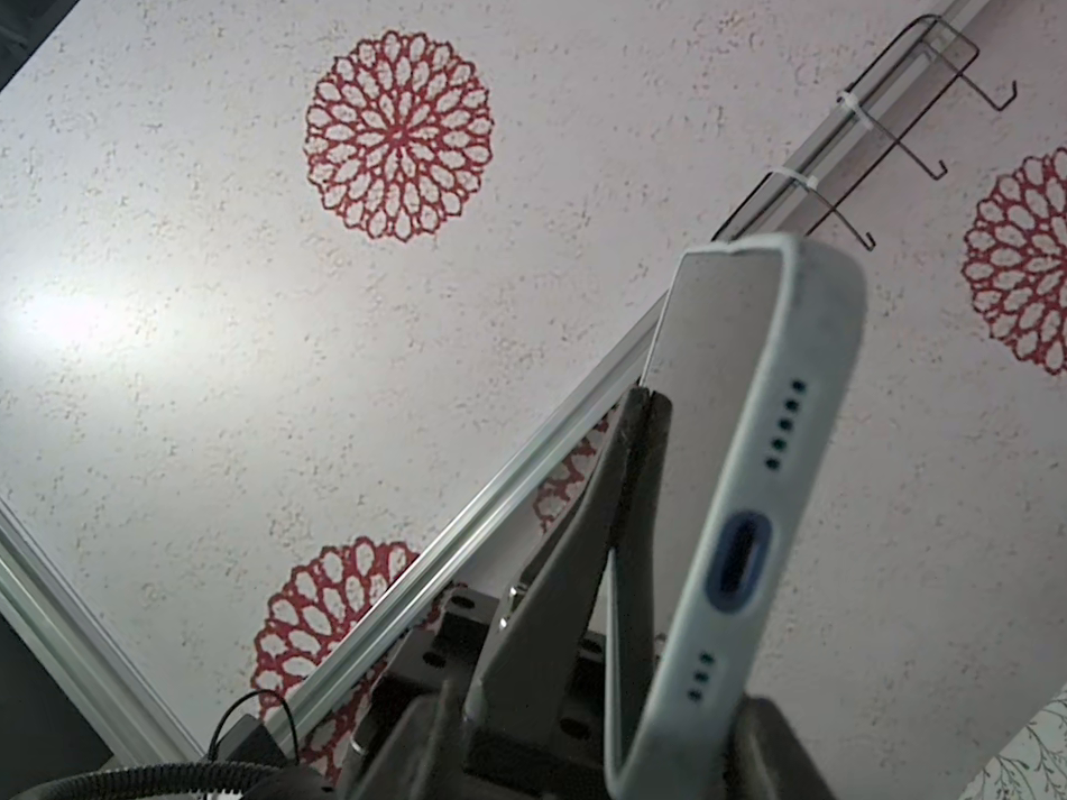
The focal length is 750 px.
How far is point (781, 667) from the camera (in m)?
0.605
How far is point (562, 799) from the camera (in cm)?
16.6
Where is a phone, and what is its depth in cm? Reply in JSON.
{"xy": [733, 500], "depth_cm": 8.6}
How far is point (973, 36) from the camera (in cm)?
61.1
